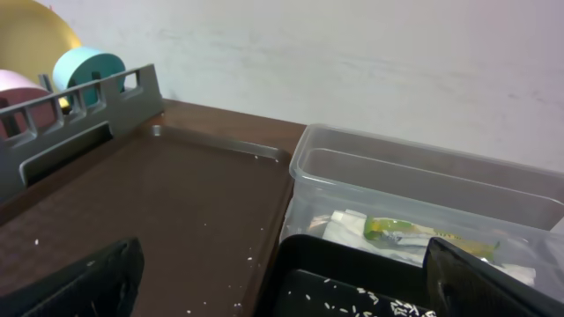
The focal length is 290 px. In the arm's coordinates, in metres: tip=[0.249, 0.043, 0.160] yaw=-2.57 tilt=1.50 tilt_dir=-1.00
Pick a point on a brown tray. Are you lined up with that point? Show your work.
Brown tray: pixel (182, 188)
Spot straight below the gripper: below the picture
Offset right in the picture ≈ -0.123 m
Offset up in the picture ≈ 0.253 m
Picture right, in the arm's axes = (cos(yaw), sin(yaw)) = (cos(-2.57), sin(-2.57)) = (-0.841, -0.541)
Picture up, in the arm's axes = (-sin(yaw), cos(yaw)) = (0.541, -0.841)
Move = offset right × picture right + offset up × picture up = -0.123 × (-0.841, -0.541) + 0.253 × (0.541, -0.841) = (0.240, -0.146) m
Goal = tip + move = (0.249, 0.043) + (0.240, -0.146) = (0.489, -0.103) m
Length of the move = √(0.240² + (-0.146)²) = 0.281 m
Lined up (within 0.02 m)? 0.281 ≥ 0.02, so no
